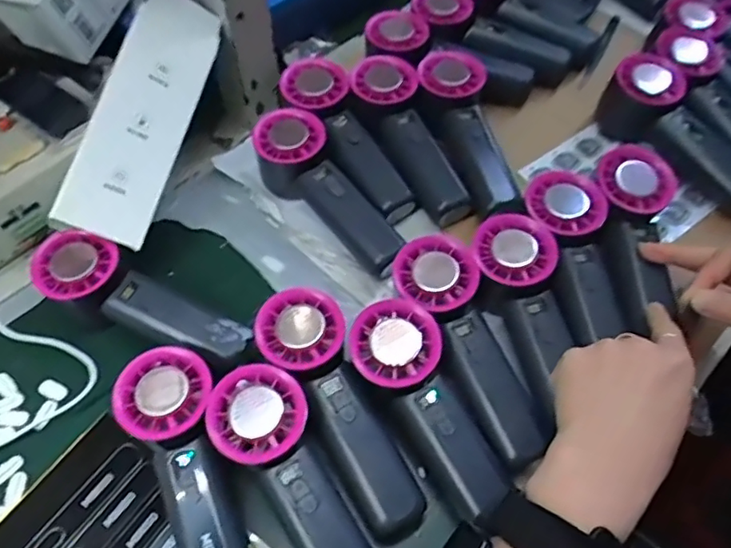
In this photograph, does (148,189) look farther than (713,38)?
No

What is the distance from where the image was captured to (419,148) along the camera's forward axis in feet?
1.584

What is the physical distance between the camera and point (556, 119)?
589 millimetres

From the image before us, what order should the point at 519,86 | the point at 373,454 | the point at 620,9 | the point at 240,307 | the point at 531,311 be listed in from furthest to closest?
the point at 620,9 → the point at 519,86 → the point at 240,307 → the point at 531,311 → the point at 373,454

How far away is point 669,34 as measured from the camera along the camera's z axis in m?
0.556

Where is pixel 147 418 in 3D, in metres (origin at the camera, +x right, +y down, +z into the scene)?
(-0.130, 0.086, 0.348)

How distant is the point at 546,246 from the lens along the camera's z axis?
0.413 m

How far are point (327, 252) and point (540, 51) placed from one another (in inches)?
11.73

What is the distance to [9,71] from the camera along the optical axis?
1.573ft

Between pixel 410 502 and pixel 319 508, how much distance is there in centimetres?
5.4

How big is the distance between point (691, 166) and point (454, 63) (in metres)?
0.219

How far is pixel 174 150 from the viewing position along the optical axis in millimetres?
423

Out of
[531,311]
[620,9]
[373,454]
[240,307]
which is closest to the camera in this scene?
[373,454]

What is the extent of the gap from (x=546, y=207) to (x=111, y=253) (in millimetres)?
310

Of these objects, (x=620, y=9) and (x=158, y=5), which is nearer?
(x=158, y=5)

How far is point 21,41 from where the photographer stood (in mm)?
481

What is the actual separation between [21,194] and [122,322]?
0.450ft

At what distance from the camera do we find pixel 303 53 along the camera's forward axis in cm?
60.0

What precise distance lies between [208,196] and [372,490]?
282mm

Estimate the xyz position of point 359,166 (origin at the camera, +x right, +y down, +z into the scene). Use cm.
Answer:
(-0.5, -8.7, 47.8)

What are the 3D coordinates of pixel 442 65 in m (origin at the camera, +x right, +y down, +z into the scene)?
(0.065, -0.178, 0.502)

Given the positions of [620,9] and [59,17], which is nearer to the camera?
[59,17]

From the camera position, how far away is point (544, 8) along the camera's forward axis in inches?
24.06
